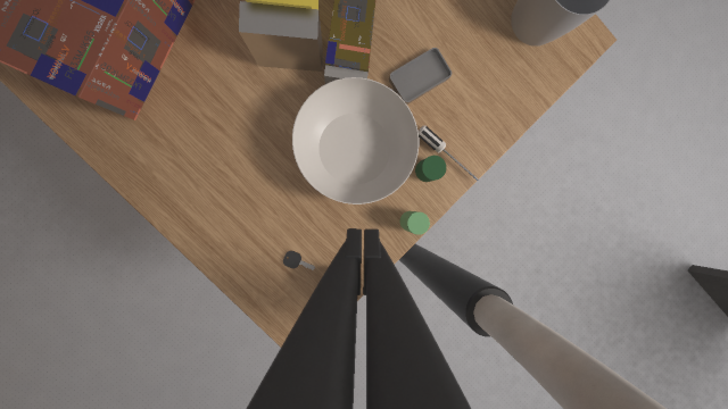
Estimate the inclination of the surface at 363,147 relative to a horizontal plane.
0°
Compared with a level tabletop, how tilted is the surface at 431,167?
0°
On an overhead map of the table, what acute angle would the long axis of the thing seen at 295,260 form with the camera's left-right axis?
23°
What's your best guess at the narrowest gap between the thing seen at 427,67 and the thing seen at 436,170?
4.0 inches
